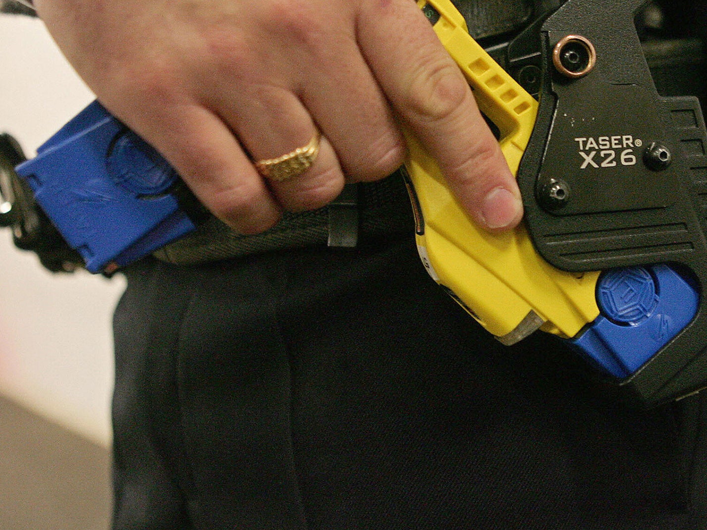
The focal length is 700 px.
what is the distance from camera to the black taser housing located at (644, 127) minus the distance to the gold wedding ring located at (290, 162)
Options: 11 mm | 21 mm | 42 mm | 6 mm
42 mm
Distance of the blue taser cartridge located at (107, 190) from the lens?
Options: 149 mm | 218 mm
218 mm
Q: distance between the black taser housing located at (644, 127) and the gold wedding ring located at (290, 162)?
Options: 120 mm | 85 mm
120 mm
Which would the camera see as farther away: the spot at pixel (662, 66) or the spot at pixel (251, 121)?
Options: the spot at pixel (662, 66) | the spot at pixel (251, 121)
the spot at pixel (662, 66)
Which is at less depth: the spot at pixel (181, 354) or the spot at pixel (147, 97)?
Options: the spot at pixel (147, 97) | the spot at pixel (181, 354)
the spot at pixel (147, 97)
How far apart, point to point, are the spot at pixel (251, 121) and the blue taser cartridge located at (107, 190)?
Options: 38 mm | 62 mm | 166 mm | 101 mm
62 mm
Determine the distance from the spot at pixel (147, 97) to the spot at pixel (662, 66).
Options: 207 mm | 112 mm
207 mm
